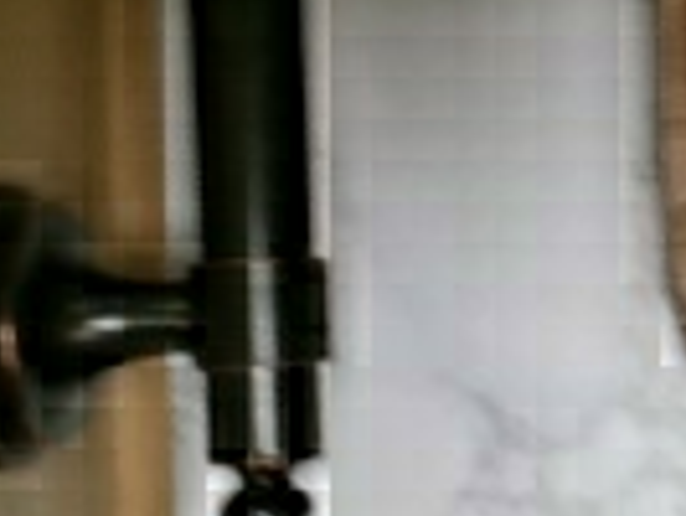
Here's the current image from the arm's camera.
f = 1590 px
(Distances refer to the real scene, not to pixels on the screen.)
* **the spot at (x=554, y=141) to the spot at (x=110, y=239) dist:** 102 millimeters
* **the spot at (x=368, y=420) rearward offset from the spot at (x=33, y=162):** 57 millimeters
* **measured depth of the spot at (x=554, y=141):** 369 millimeters
